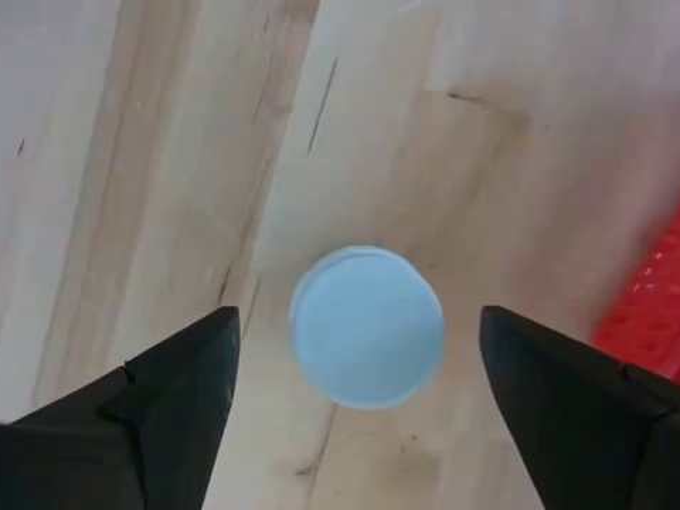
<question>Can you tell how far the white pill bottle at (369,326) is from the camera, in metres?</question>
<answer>Measured from the camera, the white pill bottle at (369,326) is 0.105 m away.</answer>
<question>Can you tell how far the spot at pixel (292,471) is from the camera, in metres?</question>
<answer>Measured from the camera, the spot at pixel (292,471) is 0.177 m away.</answer>
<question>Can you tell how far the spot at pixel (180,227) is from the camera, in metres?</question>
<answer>Measured from the camera, the spot at pixel (180,227) is 0.175 m away.</answer>
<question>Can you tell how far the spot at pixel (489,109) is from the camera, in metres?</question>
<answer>Measured from the camera, the spot at pixel (489,109) is 0.175 m away.</answer>
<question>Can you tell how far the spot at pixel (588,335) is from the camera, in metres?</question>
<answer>Measured from the camera, the spot at pixel (588,335) is 0.176 m away.</answer>
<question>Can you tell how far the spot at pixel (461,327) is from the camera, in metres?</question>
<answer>Measured from the camera, the spot at pixel (461,327) is 0.176 m away.</answer>
